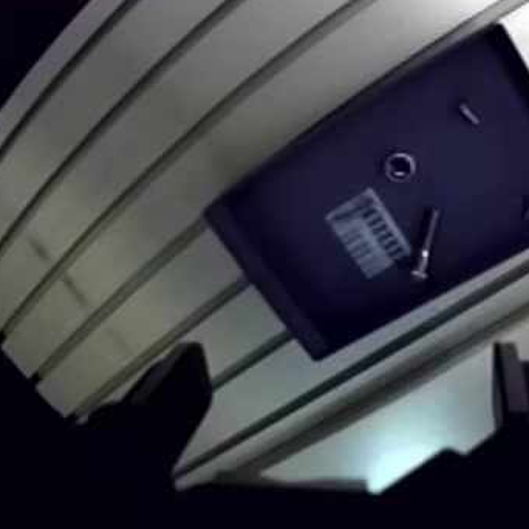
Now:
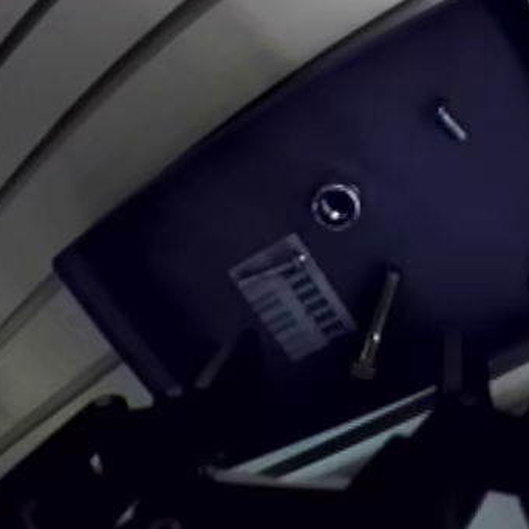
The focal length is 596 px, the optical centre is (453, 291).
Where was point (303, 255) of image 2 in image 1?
[376, 202]
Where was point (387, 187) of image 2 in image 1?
[430, 156]
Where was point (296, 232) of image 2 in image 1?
[372, 187]
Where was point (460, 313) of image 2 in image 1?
[480, 237]
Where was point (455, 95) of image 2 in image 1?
[470, 96]
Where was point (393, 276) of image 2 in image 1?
[436, 212]
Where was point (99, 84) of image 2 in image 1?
[231, 94]
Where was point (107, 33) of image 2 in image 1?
[239, 60]
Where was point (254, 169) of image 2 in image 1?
[345, 147]
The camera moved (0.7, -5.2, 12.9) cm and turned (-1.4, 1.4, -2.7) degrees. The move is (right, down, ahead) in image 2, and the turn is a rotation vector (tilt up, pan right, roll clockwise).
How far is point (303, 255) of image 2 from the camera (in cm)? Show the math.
In image 1: (376, 202)
Lens distortion: small
With the camera's turn undone = (376, 202) rotated by (1.4, -1.4, 2.7) degrees = (365, 183)
Parallax in y = 183 - 255 = -72 px
Pixels from centre = 183 - 291 = -108 px
Depth = (focal length × move down - pixels from centre × move ahead) / parallax = (596 × (-5.2) - (-108) × 12.9) / (-72) = (-3099.2 - (-1393.2)) / (-72) = -1706 / (-72) = 23.7 cm
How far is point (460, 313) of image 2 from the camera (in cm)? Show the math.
In image 1: (480, 237)
Lens distortion: small
With the camera's turn undone = (480, 237) rotated by (1.4, -1.4, 2.7) degrees = (468, 223)
Parallax in y = 223 - 313 = -90 px
Pixels from centre = 223 - 291 = -68 px
Depth = (focal length × move down - pixels from centre × move ahead) / parallax = (596 × (-5.2) - (-68) × 12.9) / (-90) = (-3099.2 - (-877.2)) / (-90) = -2222 / (-90) = 24.7 cm
